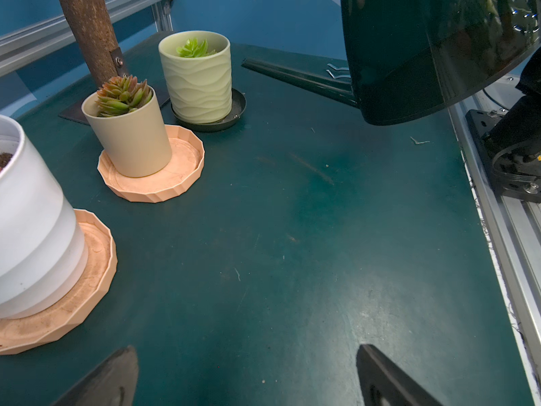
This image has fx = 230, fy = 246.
The gripper needs to line up with the wavy pot at (199, 87); what side-to-side move does that take? -> 0.072 m to the left
Side of the lime succulent at (194, 49) with respect to the end effector: left or right? -> Left
How far is the wavy pot at (199, 87) displaced vertically from the end effector's aim, in the end effector frame? -> 0.095 m up
Determine if the end effector, advanced 0.7 m along its pointing direction, would still be short of the wavy pot at (199, 87). Write 1 for yes and 0 for no. -> 0
distance from camera to the lime succulent at (194, 49)? -> Around 0.352 m
